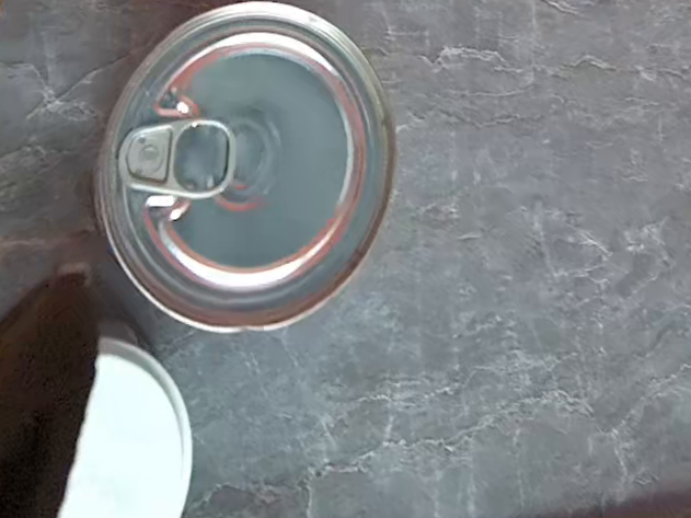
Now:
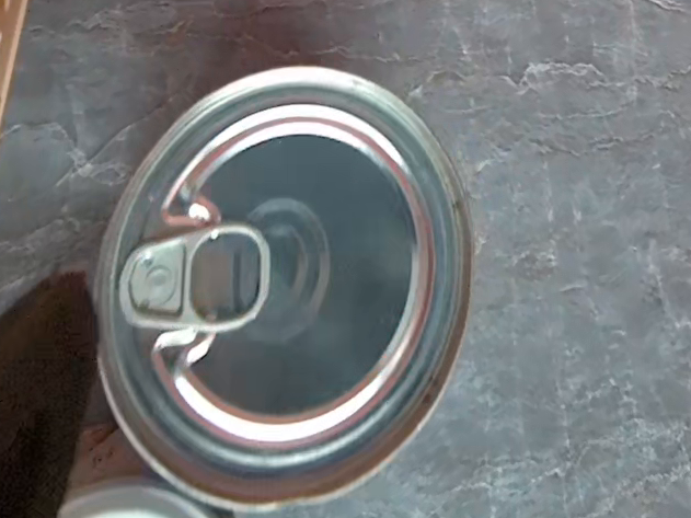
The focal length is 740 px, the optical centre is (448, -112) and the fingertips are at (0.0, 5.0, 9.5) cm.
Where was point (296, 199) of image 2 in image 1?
[259, 107]
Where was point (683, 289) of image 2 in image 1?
[562, 245]
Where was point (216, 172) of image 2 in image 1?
[197, 78]
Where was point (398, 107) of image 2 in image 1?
[344, 43]
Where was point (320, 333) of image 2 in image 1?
[272, 209]
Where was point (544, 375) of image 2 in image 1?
[441, 308]
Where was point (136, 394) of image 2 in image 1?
[129, 241]
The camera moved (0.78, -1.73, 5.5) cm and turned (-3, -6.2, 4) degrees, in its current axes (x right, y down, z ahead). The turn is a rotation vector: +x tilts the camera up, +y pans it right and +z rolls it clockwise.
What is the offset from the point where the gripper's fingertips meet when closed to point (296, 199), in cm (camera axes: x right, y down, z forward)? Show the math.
Match in image 1: (259, 107)
Lens distortion: small
With the camera's turn undone = (259, 107) rotated by (3, 6.2, -4) degrees = (358, 71)
Shift in y = 71 − 199 = -128 px
Pixels from centre = 71 − (-112) = 183 px
Depth = (focal length × move down − pixels from centre × move ahead) / shift = (740 × (-1.73) − 183 × 5.5) / (-128) = (-1280.2 − 1006.5) / (-128) = -2286.7 / (-128) = 17.9 cm
Right of the camera ≈ -3.7 cm
Down from the camera ≈ 7.1 cm
From the fingertips = (right, down, depth) − fingertips = (-3.7, 7.1, 17.9) − (0.0, 5.0, 9.5) = (-3.7, 2.1, 8.4) cm
Between the fingers? no
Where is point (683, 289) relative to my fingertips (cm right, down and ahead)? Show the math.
Match in image 1: (562, 245)
Lens distortion: small
With the camera's turn undone = (562, 245) rotated by (3, 6.2, -4) degrees = (666, 195)
Shift in y = 195 − 289 = -94 px
Pixels from centre = 195 − (-112) = 307 px
Depth = (focal length × move down − pixels from centre × move ahead) / shift = (740 × (-1.73) − 307 × 5.5) / (-94) = (-1280.2 − 1688.5) / (-94) = -2968.7 / (-94) = 31.6 cm
Right of the camera ≈ 10.1 cm
Down from the camera ≈ 16.1 cm
From the fingertips = (right, down, depth) − fingertips = (10.1, 16.1, 31.6) − (0.0, 5.0, 9.5) = (10.1, 11.1, 22.1) cm
Between the fingers? no
